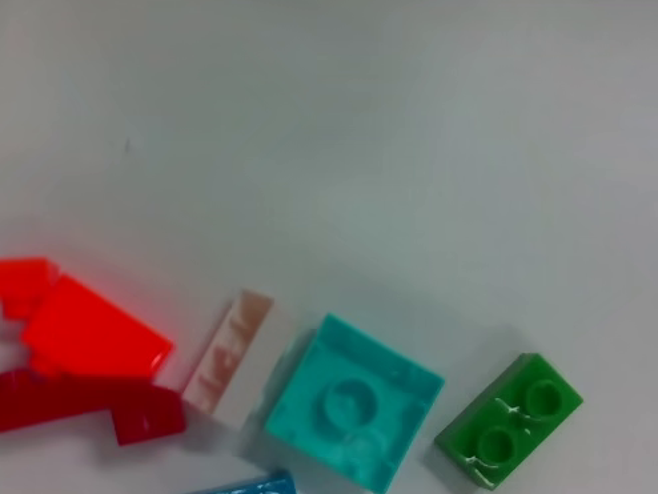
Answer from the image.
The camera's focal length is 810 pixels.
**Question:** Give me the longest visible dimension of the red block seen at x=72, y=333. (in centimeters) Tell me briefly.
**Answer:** Roughly 2.9 cm at its longest.

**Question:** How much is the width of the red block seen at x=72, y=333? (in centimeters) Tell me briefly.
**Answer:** 1.9 cm

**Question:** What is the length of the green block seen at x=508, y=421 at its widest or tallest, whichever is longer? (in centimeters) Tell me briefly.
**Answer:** 3.3 cm or so.

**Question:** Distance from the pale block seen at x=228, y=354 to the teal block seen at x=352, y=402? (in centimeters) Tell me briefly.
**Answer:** roughly 3.2 cm

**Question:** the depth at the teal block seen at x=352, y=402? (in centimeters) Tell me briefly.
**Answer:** Around 19.3 cm.

